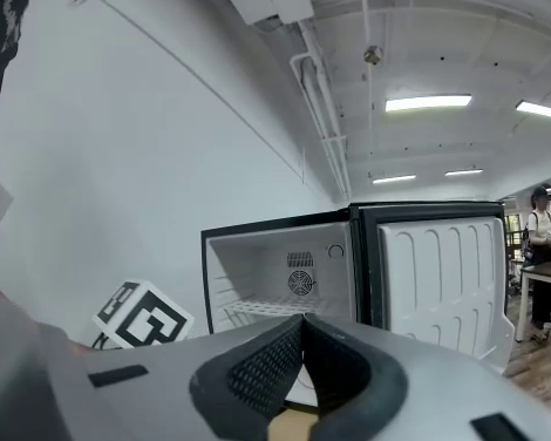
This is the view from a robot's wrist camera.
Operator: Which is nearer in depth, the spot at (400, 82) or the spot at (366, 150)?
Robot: Looking at the spot at (400, 82) and the spot at (366, 150), what sits nearer the lens is the spot at (400, 82).
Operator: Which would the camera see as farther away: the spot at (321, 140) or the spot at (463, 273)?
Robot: Between the spot at (321, 140) and the spot at (463, 273), the object deeper in the scene is the spot at (321, 140).
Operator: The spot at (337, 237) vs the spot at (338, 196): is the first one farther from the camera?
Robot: no
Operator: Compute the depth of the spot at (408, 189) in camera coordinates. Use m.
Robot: Measured from the camera, the spot at (408, 189) is 3.99 meters away.
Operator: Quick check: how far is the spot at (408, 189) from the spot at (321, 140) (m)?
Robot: Going straight from the spot at (408, 189) to the spot at (321, 140) covers 3.41 meters.
